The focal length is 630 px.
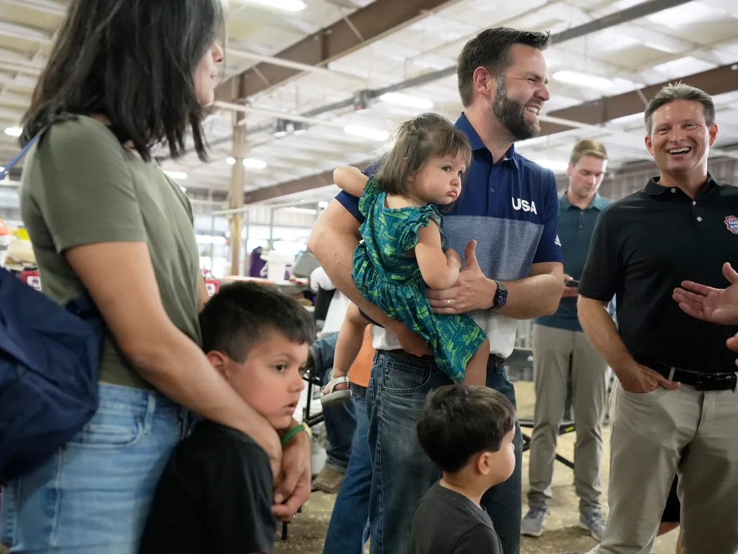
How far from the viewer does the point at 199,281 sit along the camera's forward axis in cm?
116

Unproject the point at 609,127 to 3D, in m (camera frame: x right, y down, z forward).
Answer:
(4.24, -2.63, 11.06)

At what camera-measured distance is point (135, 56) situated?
37.9 inches

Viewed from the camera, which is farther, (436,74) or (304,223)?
(304,223)

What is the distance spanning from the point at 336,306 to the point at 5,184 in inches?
578

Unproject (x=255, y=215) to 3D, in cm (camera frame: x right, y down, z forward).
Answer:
(-418, -228, 2310)

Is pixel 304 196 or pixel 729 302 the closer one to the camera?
pixel 729 302

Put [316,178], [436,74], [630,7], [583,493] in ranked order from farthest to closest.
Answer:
1. [316,178]
2. [436,74]
3. [630,7]
4. [583,493]

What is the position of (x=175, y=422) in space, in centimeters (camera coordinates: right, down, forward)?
(-32, 24, 102)

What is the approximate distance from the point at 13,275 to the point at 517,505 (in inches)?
55.4

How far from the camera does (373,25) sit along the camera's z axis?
7.44 m

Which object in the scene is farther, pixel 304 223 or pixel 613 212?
pixel 304 223

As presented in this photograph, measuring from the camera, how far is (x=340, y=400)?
7.52ft

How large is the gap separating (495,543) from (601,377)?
2.20 m

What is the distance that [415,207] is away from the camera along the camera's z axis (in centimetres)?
153

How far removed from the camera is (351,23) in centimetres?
776

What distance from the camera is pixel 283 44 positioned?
914 centimetres

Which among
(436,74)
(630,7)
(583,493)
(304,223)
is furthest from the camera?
(304,223)

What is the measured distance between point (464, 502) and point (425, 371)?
1.14 ft

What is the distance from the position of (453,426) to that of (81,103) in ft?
3.58

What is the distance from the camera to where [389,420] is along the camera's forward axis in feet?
5.33

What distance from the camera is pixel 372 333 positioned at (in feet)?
5.80

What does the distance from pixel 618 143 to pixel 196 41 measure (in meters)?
13.8
